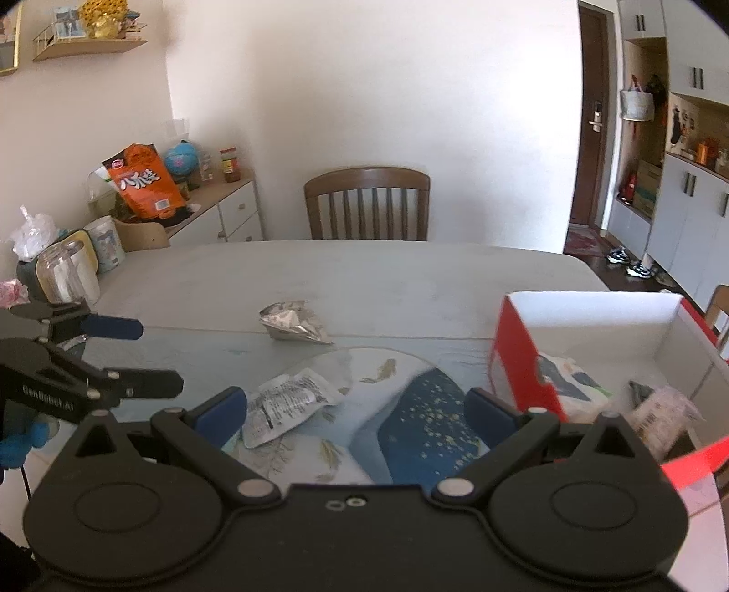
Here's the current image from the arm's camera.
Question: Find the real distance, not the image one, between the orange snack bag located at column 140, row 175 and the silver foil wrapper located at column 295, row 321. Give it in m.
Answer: 0.639

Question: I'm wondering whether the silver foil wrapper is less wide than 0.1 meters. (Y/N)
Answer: Y

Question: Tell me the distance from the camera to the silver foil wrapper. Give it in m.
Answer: 0.409

